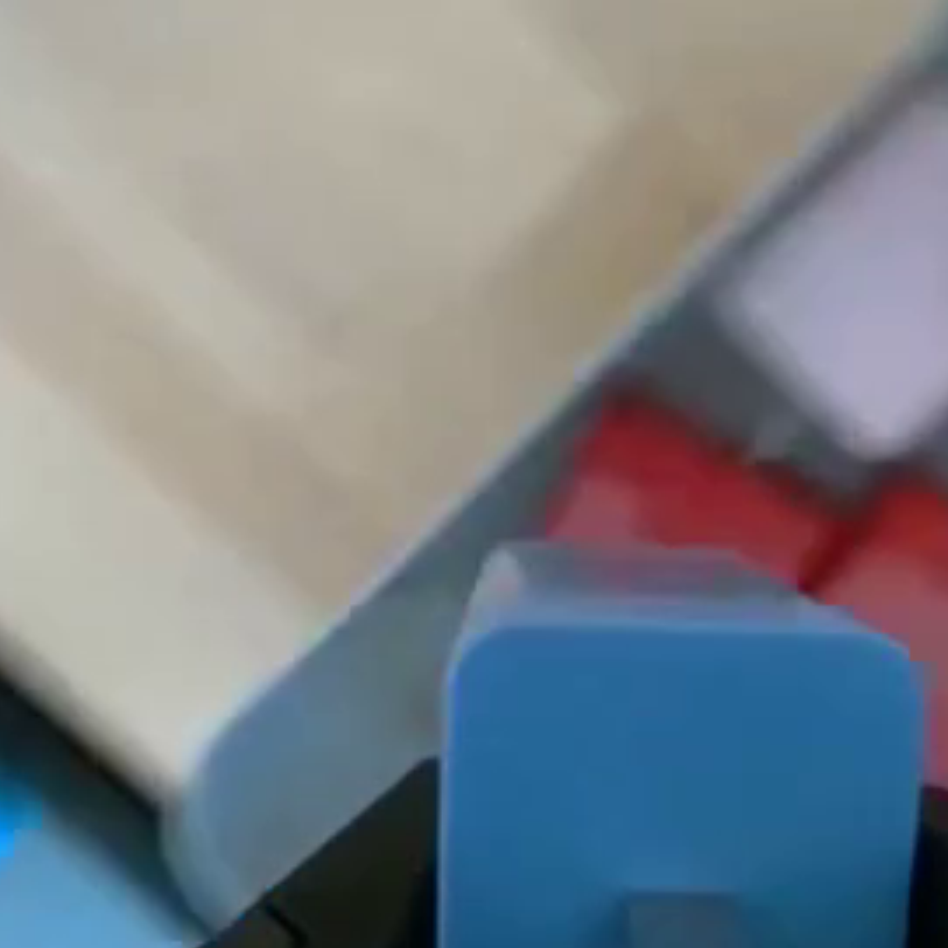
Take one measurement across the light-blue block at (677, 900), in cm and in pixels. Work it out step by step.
True size: about 3.0 cm
Edge pixels: (440, 894), (909, 906)
Size in pixels = sqrt((909 - 440)^2 + (906 - 894)^2) = 469 px
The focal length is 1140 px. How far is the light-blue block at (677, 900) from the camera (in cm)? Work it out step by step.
Depth = focal length * true size / size in pixels = 1140 * 3.0 / 469 = 7.3 cm
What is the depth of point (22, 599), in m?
0.268
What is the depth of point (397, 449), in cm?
23.2
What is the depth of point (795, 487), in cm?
21.2
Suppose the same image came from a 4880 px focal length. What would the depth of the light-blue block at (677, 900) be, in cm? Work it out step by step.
Depth = focal length * true size / size in pixels = 4880 * 3.0 / 469 = 31.2 cm
